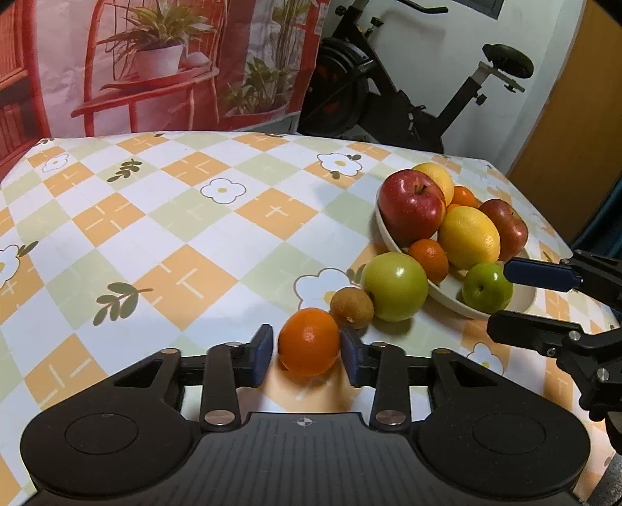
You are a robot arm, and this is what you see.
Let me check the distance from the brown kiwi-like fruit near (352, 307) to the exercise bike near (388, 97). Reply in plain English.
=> My estimate is 1.153 meters.
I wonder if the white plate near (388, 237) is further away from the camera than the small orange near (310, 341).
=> Yes
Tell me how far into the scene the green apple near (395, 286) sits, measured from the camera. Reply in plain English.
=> Close to 0.176 meters.
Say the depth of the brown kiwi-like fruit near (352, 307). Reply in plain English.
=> Estimated at 0.178 meters.
